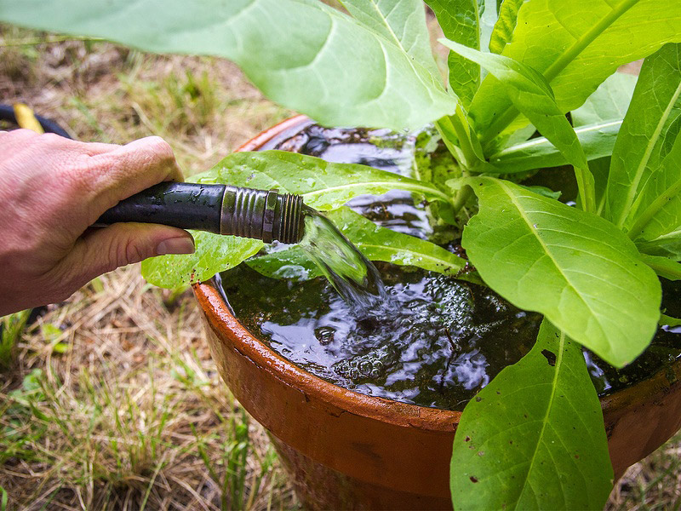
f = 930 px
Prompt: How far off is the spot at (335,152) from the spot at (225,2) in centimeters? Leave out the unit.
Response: 28.8

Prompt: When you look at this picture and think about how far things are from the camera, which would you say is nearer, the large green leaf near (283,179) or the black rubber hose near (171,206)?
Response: black rubber hose

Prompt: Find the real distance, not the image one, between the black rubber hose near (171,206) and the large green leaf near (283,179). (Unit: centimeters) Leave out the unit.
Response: 11.6

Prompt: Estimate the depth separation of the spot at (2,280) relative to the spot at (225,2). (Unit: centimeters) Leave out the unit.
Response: 8.9

